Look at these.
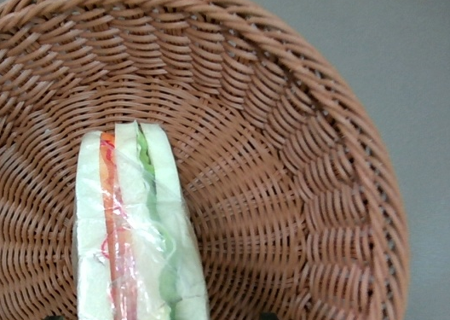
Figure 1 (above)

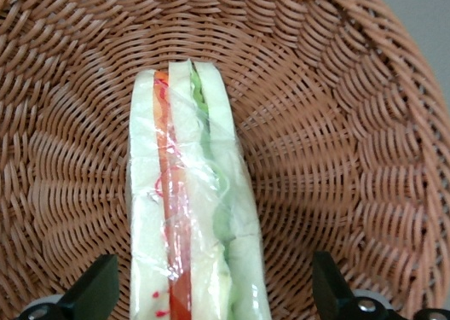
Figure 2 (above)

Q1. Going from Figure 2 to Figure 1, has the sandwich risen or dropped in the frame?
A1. dropped

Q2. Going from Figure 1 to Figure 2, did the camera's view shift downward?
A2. yes

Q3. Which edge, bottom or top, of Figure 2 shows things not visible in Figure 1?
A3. bottom

